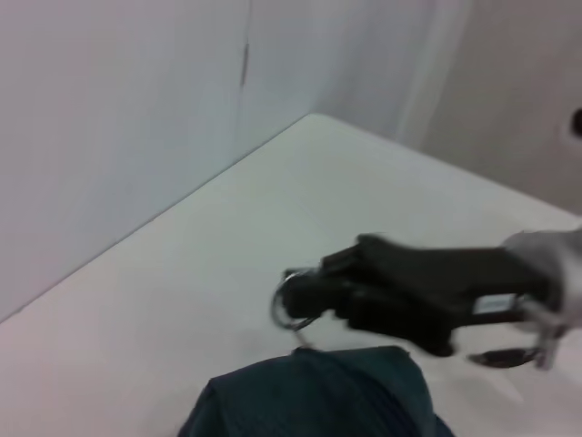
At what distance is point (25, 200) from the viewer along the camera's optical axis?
15.88 inches

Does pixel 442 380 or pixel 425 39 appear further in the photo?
pixel 425 39

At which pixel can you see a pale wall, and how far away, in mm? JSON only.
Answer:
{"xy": [110, 137], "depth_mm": 451}

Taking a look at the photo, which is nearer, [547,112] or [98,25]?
[98,25]

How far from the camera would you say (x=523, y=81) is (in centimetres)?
136.9

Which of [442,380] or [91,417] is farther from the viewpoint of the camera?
[442,380]

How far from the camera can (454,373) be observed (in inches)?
18.92

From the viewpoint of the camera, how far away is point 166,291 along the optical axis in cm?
49.5

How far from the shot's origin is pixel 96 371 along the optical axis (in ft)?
1.387

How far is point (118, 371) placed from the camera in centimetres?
42.6

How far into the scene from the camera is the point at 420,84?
1294 mm

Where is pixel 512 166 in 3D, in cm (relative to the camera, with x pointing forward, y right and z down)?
(144.2, 58.6, -14.1)

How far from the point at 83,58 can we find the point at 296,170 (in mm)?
334

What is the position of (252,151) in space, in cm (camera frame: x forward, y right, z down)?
(69.3, -4.1, -8.7)

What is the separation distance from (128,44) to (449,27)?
1.052m

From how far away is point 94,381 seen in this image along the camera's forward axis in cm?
41.6

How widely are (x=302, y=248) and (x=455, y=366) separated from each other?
184 millimetres

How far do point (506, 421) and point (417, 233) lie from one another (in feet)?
0.756
